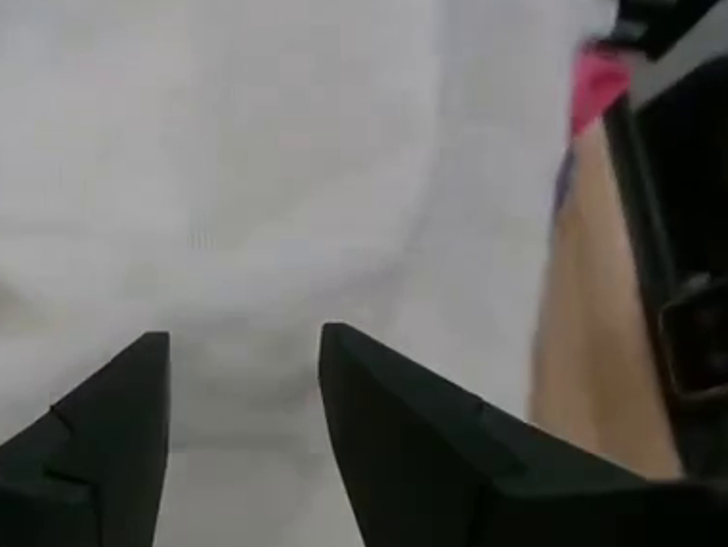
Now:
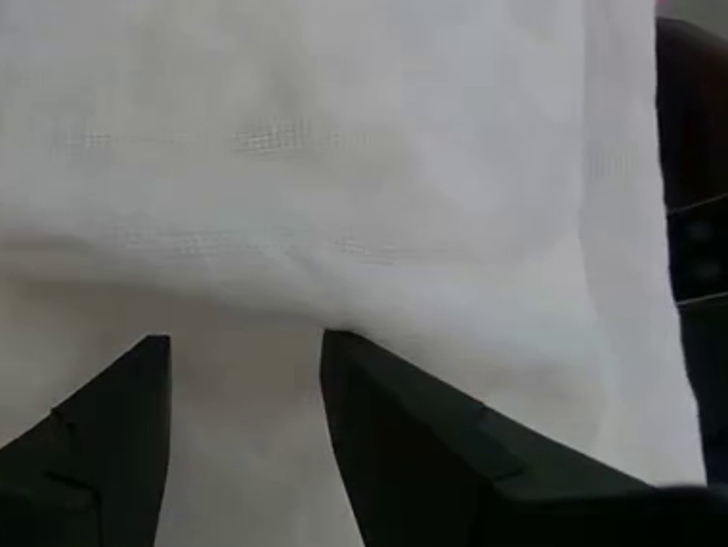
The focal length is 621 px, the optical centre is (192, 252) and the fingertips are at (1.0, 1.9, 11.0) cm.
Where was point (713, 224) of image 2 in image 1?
[722, 310]
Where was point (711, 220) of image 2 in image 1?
[722, 305]
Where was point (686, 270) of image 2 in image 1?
[698, 358]
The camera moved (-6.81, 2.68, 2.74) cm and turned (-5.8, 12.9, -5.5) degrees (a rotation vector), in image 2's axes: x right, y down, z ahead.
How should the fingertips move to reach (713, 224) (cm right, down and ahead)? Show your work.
Match in image 1: (722, 310)
Lens distortion: small
With the camera's turn undone = (722, 310) rotated by (5.8, -12.9, 5.5) degrees = (510, 280)
Disparity in x = 510 - 713 = -203 px
Pixels from centre = 510 - 192 = 318 px
Depth = (focal length · move right - pixels from centre · move ahead) / disparity = (621 · (-6.81) - 318 · 2.74) / (-203) = (-4229.01 - 871.32) / (-203) = -5100.33 / (-203) = 25.1 cm
Right of the camera ≈ 21.4 cm
Down from the camera ≈ -1.2 cm
Offset = (right, down, depth) - fingertips = (21.4, -1.2, 25.1) - (1.0, 1.9, 11.0) = (20.4, -3.1, 14.1) cm
Between the fingers? no
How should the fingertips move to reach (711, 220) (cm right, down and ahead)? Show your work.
Match in image 1: (722, 305)
Lens distortion: small
With the camera's turn undone = (722, 305) rotated by (5.8, -12.9, 5.5) degrees = (511, 276)
Disparity in x = 511 - 711 = -200 px
Pixels from centre = 511 - 192 = 319 px
Depth = (focal length · move right - pixels from centre · move ahead) / disparity = (621 · (-6.81) - 319 · 2.74) / (-200) = (-4229.01 - 874.06) / (-200) = -5103.07 / (-200) = 25.5 cm
Right of the camera ≈ 21.7 cm
Down from the camera ≈ -1.3 cm
Offset = (right, down, depth) - fingertips = (21.7, -1.3, 25.5) - (1.0, 1.9, 11.0) = (20.7, -3.2, 14.5) cm
Between the fingers? no
